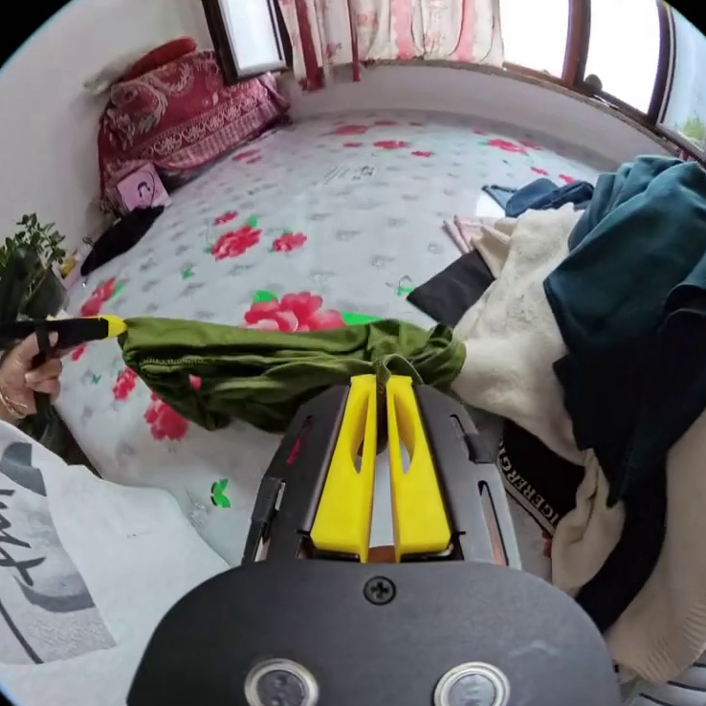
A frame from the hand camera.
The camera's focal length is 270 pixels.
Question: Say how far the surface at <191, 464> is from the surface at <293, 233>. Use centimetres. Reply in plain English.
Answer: About 50.1 cm apart.

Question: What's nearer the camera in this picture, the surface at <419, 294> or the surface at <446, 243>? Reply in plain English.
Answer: The closer one is the surface at <419, 294>.

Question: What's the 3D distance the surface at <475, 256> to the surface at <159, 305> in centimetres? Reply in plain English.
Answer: Roughly 66.7 cm.

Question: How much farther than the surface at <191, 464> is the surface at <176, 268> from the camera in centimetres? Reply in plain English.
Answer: Around 28.2 cm deeper.

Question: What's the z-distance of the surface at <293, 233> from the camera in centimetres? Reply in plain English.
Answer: About 57.7 cm from the camera.

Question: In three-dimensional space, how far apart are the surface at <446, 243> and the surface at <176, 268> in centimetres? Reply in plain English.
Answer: It comes to 63.7 cm.

